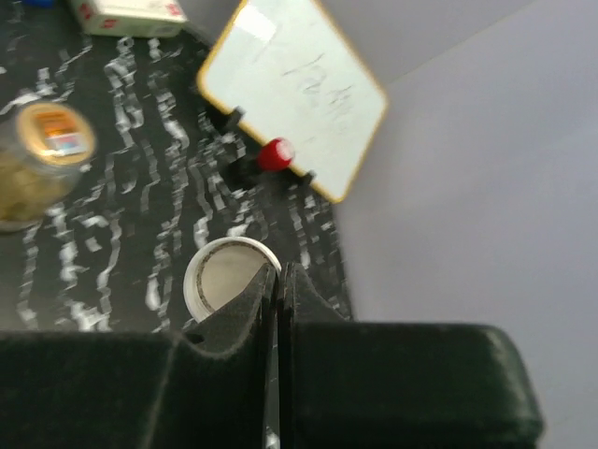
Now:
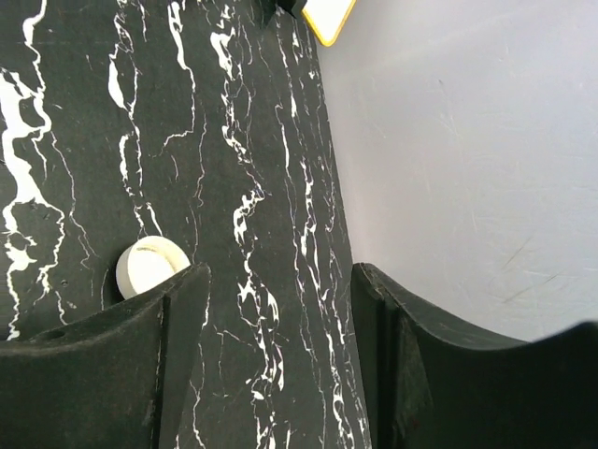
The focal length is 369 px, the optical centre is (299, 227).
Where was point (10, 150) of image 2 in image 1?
hidden
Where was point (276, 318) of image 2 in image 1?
out of view
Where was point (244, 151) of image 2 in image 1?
hidden
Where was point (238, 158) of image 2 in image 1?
hidden
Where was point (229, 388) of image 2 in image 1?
out of view
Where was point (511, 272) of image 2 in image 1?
hidden
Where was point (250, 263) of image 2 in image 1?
hidden
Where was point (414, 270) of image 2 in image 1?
hidden
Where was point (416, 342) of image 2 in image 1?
on the gripper
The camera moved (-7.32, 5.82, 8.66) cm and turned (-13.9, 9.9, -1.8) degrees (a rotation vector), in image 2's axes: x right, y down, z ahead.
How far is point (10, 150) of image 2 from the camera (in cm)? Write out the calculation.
In image 1: hidden, so can't triangulate
Depth ~ 15.2 cm
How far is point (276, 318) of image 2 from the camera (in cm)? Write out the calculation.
In image 1: out of view, so can't triangulate
Depth ~ 30.8 cm
